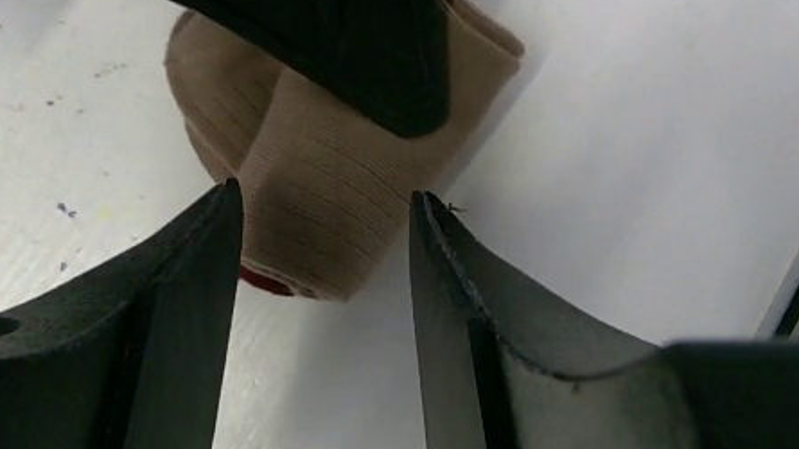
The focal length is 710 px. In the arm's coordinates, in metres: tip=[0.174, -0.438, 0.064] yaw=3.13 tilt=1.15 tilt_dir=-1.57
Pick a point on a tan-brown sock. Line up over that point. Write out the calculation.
Tan-brown sock: at (329, 180)
Where the gripper would land: (332, 219)
Error right in the picture ≈ -0.001 m
Error up in the picture ≈ 0.008 m
Picture right, in the arm's axes = (cos(yaw), sin(yaw)) = (cos(3.13), sin(3.13)) = (-1.000, 0.012)
Picture up, in the arm's axes = (-sin(yaw), cos(yaw)) = (-0.012, -1.000)
Move = error right × picture right + error up × picture up = -0.001 × (-1.000, 0.012) + 0.008 × (-0.012, -1.000) = (0.001, -0.008) m
Target = tip + move = (0.174, -0.438) + (0.001, -0.008) = (0.175, -0.446) m
Length of the move = √(0.001² + (-0.008)²) = 0.008 m
Lined up to begin with (within 0.02 m)? 0.008 < 0.02, so yes
